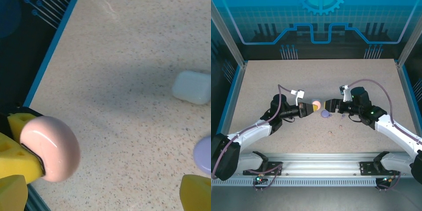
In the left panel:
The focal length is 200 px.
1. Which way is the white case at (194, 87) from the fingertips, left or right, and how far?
13.1 cm to the right
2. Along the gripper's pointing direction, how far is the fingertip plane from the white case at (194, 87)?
Approx. 19.2 cm
